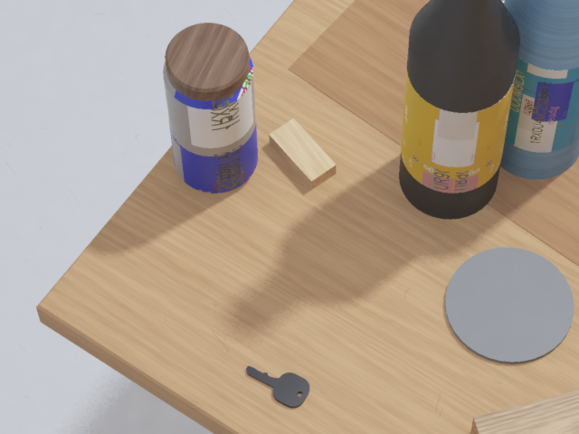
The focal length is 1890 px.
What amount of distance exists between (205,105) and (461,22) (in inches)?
7.99

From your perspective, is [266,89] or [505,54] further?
[266,89]

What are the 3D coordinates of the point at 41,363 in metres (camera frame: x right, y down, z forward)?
(-0.310, 0.183, 2.365)

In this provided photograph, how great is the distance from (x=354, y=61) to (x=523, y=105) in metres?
0.187

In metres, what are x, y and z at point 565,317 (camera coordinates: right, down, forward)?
(0.203, 0.074, 1.391)

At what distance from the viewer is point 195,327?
139.5 cm

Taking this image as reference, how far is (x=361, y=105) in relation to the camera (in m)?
1.488

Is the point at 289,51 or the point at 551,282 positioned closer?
the point at 551,282

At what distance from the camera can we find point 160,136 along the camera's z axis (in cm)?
252.7

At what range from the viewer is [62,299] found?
1.408 metres

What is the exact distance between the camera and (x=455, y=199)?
4.626ft

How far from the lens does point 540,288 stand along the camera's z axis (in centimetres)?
140.3

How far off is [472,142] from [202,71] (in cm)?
19.8

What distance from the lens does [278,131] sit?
1.462m

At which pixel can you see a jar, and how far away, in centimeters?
(211, 107), 134.0 centimeters

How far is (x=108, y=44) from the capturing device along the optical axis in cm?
260.1

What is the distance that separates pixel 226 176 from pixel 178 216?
5.0cm

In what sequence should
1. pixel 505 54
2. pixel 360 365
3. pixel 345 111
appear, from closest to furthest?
pixel 505 54
pixel 360 365
pixel 345 111

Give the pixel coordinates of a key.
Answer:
(284, 387)
